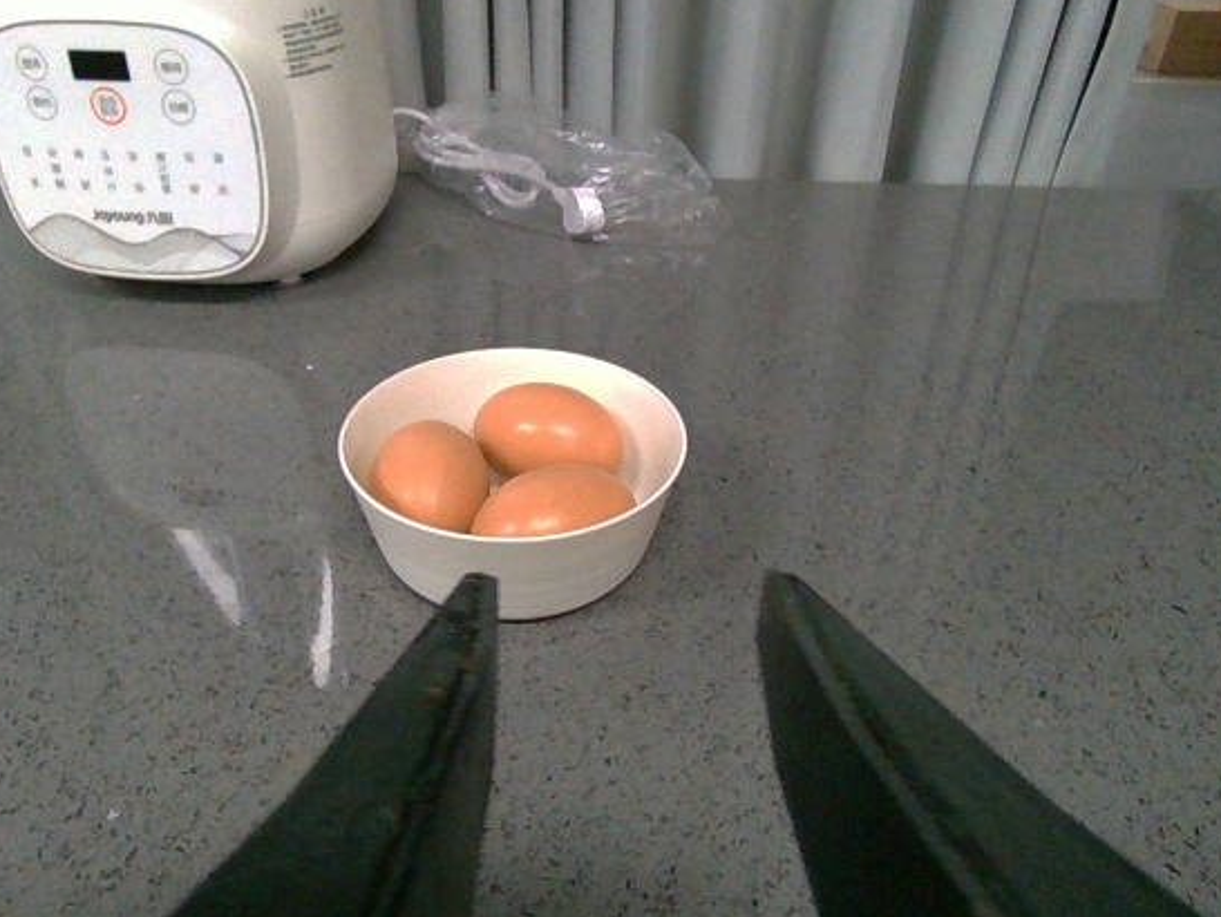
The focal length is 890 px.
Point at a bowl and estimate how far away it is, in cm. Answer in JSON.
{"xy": [549, 575], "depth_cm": 27.5}
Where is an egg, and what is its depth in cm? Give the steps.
Location: (549, 499)
Opposite edges: (478, 512), (624, 487)
Size in pixels = sqrt((624 - 478)**2 + (512 - 487)**2) = 148 px
True size ~ 4.8 cm
Distance from the camera = focal length * true size / size in pixels = 890 * 4.8 / 148 = 28.9 cm
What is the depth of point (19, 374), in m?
0.444
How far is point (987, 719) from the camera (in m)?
0.262
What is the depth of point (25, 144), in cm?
46.2
